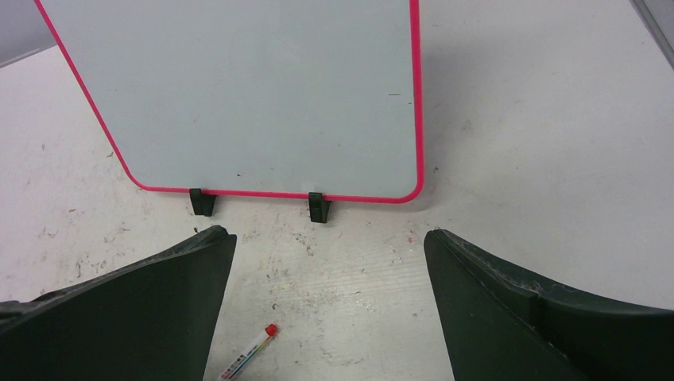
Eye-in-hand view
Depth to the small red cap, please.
33.3 centimeters.
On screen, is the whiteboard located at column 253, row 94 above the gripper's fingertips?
Yes.
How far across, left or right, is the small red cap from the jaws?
That's 5.7 centimeters to the left.
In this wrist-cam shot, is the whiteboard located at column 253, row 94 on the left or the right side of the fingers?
My answer: left.
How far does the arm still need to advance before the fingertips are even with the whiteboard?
Approximately 17.5 centimeters.
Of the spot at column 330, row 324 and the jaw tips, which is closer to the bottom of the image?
The spot at column 330, row 324 is closer to the bottom edge than the jaw tips.
